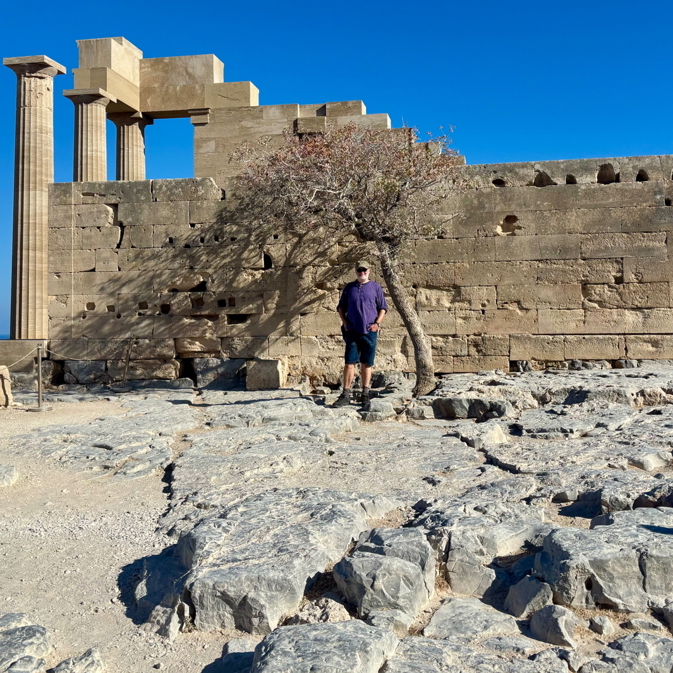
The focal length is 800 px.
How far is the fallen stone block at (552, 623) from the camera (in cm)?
310.7
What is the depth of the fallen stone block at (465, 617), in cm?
327.3
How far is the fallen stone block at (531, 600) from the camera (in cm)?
336.7
